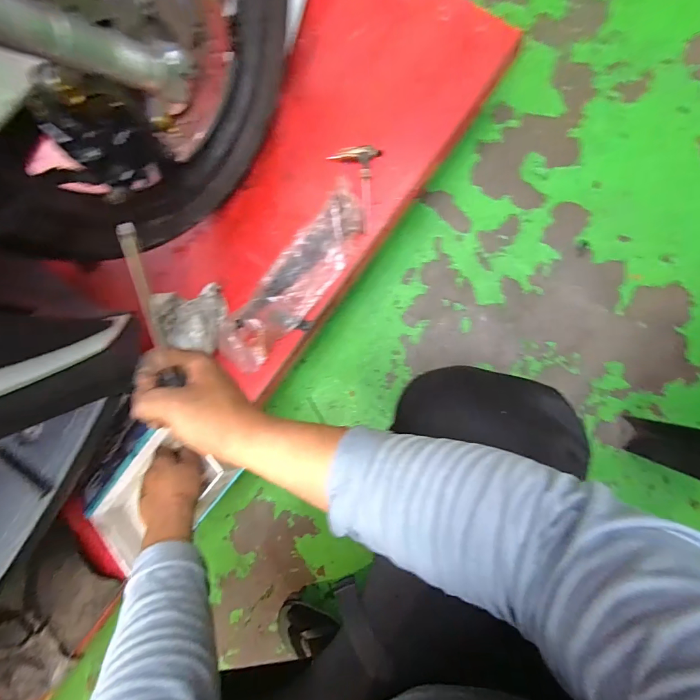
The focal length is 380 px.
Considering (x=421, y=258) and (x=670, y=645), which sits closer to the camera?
(x=670, y=645)

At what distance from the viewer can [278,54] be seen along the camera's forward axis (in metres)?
0.51

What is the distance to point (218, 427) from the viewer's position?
0.31 m

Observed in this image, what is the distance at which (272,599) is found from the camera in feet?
2.42

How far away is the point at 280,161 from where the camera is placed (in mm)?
594

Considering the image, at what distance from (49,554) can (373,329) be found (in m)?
0.65

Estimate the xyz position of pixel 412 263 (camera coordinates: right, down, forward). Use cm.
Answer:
(11.2, -15.5, 68.7)

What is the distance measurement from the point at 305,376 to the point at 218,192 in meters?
0.34

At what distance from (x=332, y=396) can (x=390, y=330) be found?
162 millimetres

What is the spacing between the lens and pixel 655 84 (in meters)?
0.62

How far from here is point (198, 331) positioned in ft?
1.94

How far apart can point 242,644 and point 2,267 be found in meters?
0.78

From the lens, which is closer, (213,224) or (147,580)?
(147,580)

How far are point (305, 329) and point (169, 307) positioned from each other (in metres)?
0.22

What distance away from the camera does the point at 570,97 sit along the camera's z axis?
63.5cm

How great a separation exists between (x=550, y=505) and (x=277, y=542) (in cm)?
61.5

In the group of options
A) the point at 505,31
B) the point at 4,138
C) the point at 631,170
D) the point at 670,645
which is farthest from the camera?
the point at 631,170

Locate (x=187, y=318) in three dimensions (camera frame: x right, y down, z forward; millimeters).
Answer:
(-249, -48, 583)

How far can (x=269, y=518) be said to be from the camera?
723 millimetres

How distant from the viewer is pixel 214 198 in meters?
0.56

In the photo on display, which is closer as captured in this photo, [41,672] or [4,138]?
[4,138]

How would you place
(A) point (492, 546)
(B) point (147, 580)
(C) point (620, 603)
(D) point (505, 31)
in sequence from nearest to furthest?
(C) point (620, 603) < (A) point (492, 546) < (B) point (147, 580) < (D) point (505, 31)

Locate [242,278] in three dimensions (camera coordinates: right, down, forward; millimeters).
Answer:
(-170, -113, 603)
